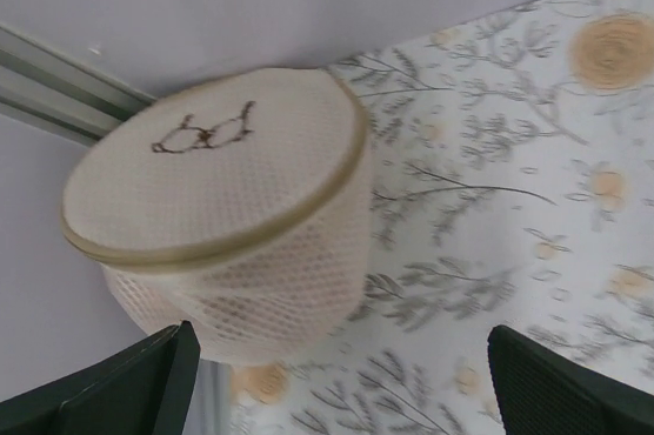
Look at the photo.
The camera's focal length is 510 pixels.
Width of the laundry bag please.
about 14.5 cm
